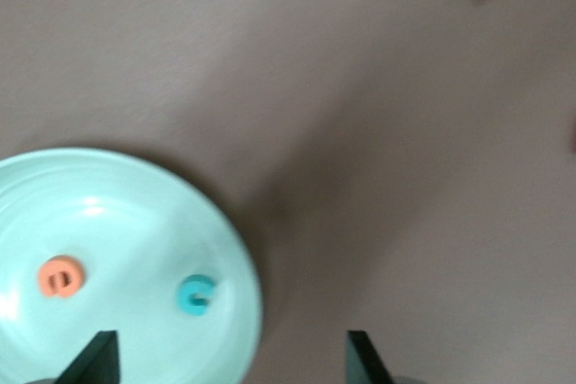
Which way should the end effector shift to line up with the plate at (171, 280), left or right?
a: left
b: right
a
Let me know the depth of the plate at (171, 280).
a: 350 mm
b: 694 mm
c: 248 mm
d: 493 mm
c
